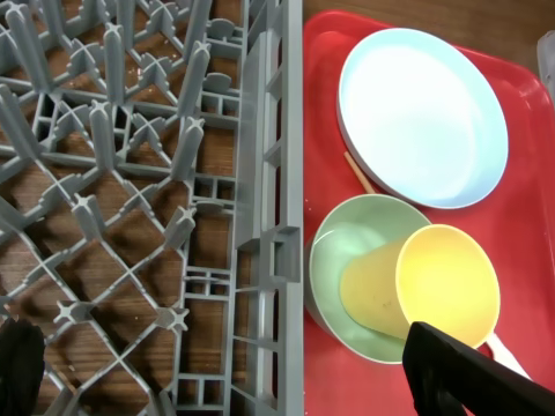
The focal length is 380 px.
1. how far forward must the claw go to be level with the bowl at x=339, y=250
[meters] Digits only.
0.19
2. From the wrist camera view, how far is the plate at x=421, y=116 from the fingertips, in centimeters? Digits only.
36
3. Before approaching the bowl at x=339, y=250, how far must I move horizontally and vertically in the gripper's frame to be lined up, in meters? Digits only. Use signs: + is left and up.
(-0.10, -0.09)
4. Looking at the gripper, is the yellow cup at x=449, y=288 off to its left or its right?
right
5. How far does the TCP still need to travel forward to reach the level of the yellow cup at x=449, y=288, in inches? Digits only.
5
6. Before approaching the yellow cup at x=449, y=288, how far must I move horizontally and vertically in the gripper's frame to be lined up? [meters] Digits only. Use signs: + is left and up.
(-0.15, -0.09)
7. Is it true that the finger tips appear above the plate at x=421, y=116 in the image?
no
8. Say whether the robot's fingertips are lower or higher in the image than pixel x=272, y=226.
lower
